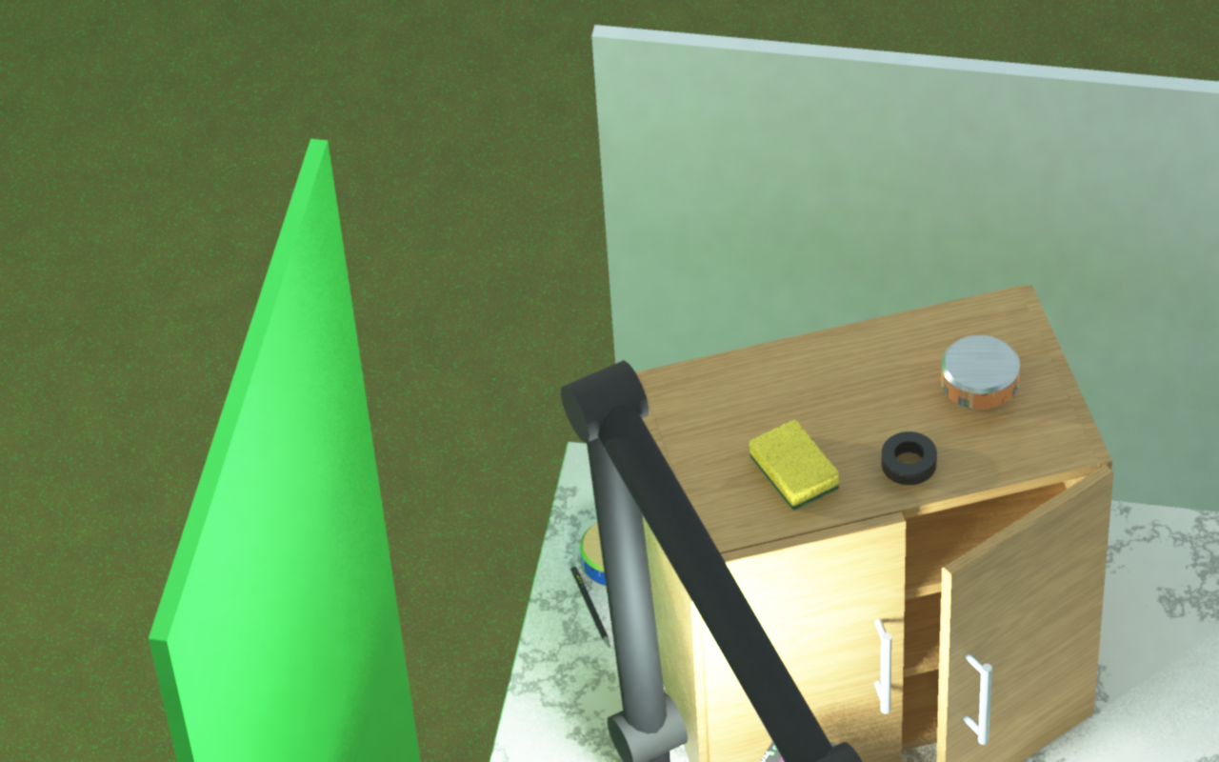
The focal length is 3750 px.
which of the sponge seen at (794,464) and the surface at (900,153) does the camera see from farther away surface at (900,153)
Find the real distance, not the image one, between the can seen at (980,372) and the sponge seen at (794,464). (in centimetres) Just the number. 23
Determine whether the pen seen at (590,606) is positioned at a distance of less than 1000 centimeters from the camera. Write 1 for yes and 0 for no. 1
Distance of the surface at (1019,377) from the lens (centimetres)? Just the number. 411
